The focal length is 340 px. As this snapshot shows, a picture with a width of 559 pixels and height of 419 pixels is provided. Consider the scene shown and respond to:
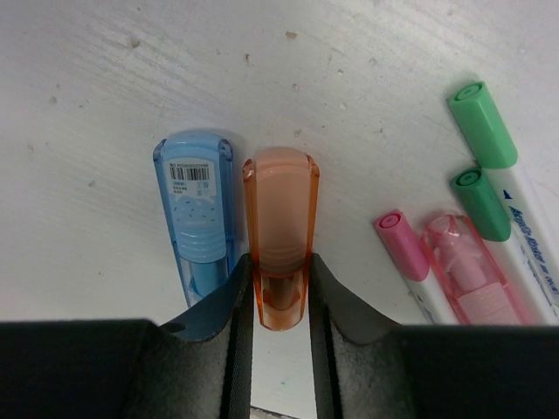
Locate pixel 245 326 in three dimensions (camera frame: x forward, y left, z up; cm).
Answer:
(10.0, 1.2, -3.3)

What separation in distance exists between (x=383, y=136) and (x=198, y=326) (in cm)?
9.0

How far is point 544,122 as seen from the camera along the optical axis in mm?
122

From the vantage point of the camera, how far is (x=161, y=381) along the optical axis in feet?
0.144

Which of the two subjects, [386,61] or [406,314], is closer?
[386,61]

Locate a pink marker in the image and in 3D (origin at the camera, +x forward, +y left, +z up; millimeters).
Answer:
[403, 249], at (139, -48, -14)

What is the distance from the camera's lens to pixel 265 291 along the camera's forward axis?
0.473ft

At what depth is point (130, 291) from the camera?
159 millimetres

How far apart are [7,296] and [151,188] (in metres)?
0.096

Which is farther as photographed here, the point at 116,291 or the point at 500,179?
the point at 116,291

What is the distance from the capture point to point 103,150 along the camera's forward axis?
0.125 meters

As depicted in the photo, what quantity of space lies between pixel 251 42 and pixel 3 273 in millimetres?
149

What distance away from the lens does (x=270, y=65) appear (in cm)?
11.2

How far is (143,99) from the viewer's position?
11.7 centimetres

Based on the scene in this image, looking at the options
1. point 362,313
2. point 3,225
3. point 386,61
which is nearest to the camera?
point 362,313

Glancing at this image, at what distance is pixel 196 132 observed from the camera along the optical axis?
0.401ft

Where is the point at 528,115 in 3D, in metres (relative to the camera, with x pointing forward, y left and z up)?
(0.121, -0.086, 0.035)

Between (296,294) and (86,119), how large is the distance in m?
0.104
